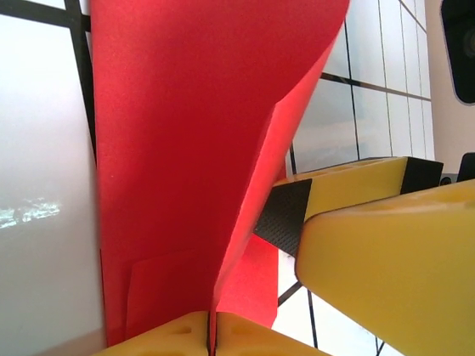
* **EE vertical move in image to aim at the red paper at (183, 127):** up
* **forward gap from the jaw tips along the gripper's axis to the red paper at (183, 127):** 23 mm
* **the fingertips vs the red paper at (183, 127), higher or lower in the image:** lower
